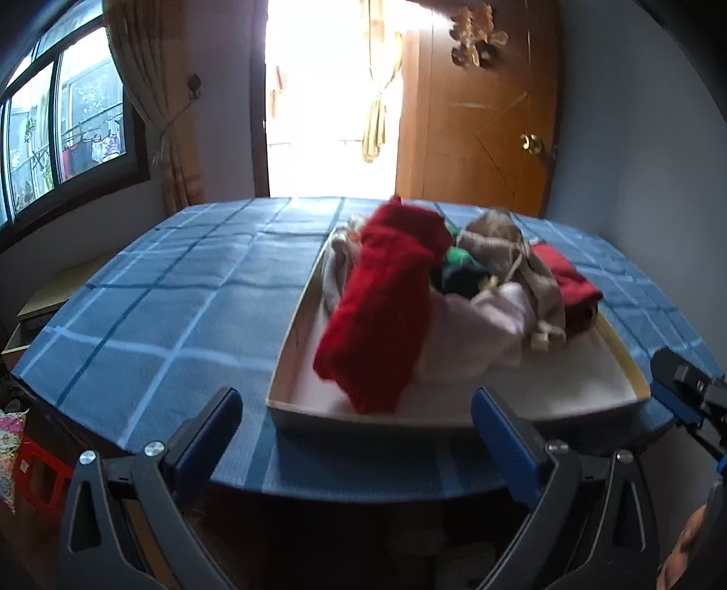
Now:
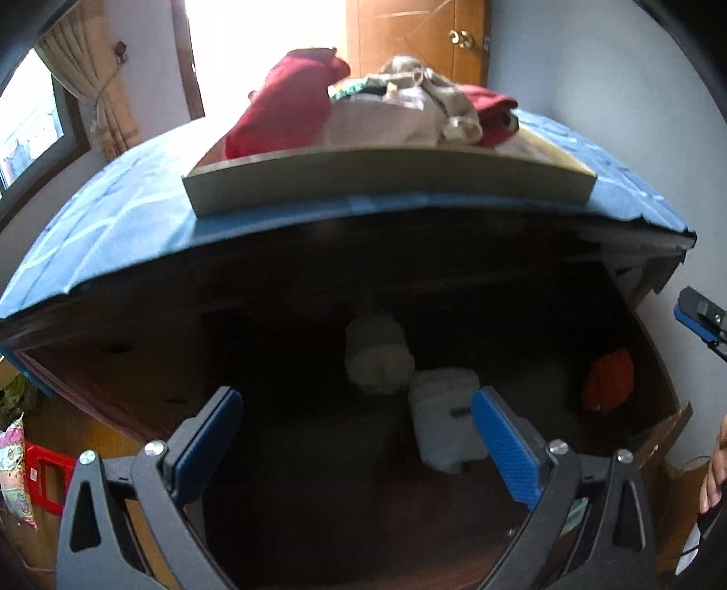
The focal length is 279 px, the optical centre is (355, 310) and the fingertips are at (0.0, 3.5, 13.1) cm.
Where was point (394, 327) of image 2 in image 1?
[435, 515]
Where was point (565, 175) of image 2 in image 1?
[626, 405]
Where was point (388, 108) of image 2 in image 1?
[489, 331]
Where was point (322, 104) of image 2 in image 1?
[422, 314]
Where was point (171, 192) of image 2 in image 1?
[239, 359]
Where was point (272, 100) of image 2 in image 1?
[373, 319]
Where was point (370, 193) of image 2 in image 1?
[456, 453]
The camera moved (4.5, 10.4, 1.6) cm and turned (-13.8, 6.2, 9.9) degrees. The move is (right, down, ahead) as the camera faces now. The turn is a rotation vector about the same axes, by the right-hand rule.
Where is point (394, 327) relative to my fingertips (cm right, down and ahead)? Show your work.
Match in image 1: (435, 515)
Lens distortion: too large to triangulate
Estimated depth ≈ 23.6 cm
Right of the camera = (x − centre x) × depth ÷ focal length = (394 − 355) × 23.6 ÷ 279 = 3.3 cm
Down from the camera = (y − centre y) × depth ÷ focal length = (327 − 310) × 23.6 ÷ 279 = 1.4 cm
Offset = (right, down, depth) − fingertips = (3.3, 1.4, 23.6) − (0.0, 3.5, 13.1) = (3.3, -2.1, 10.5) cm
Between the fingers? no
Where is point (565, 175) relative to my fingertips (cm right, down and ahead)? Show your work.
Match in image 1: (626, 405)
Lens distortion: too large to triangulate
Estimated depth ≈ 14.4 cm
Right of the camera ≈ 15.6 cm
Down from the camera ≈ -10.1 cm
Offset = (right, down, depth) − fingertips = (15.6, -10.1, 14.4) − (0.0, 3.5, 13.1) = (15.6, -13.6, 1.3) cm
Between the fingers? no
